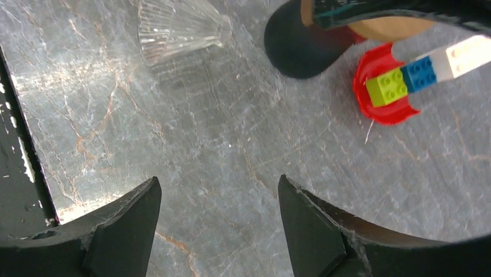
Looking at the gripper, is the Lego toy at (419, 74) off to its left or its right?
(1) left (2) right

(2) right

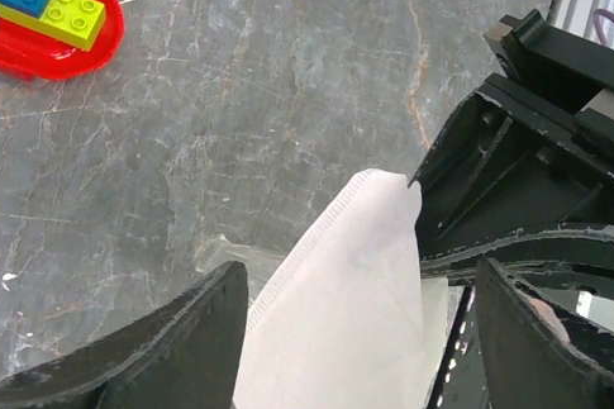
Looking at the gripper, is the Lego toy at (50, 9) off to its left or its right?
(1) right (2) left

(2) left

